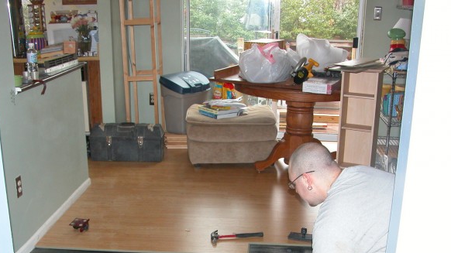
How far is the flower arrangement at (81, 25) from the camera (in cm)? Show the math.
Edges: (70, 21), (94, 21)
Real span across the line of sight: about 25.7 cm
Apparent span = 94 - 70 = 24 px
Focal length: about 590 px
Depth = focal length * real span / apparent span = 590 * 25.7 / 24 = 631.8 cm
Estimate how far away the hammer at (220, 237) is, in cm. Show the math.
Edges: (210, 240), (263, 232)
Real span across the line of sight: about 36.0 cm
Apparent span = sqrt((263 - 210)^2 + (240 - 232)^2) = 54 px
Depth = focal length * real span / apparent span = 590 * 36.0 / 54 = 393.3 cm
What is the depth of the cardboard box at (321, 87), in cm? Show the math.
Edges: (303, 82), (339, 83)
Real span across the line of sight: about 29.3 cm
Apparent span = sqrt((339 - 303)^2 + (83 - 82)^2) = 36 px
Depth = focal length * real span / apparent span = 590 * 29.3 / 36 = 480.2 cm
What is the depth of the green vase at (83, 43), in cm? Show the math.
Edges: (82, 34), (82, 55)
Real span across the line of sight: about 22.9 cm
Apparent span = 55 - 34 = 21 px
Depth = focal length * real span / apparent span = 590 * 22.9 / 21 = 643.4 cm
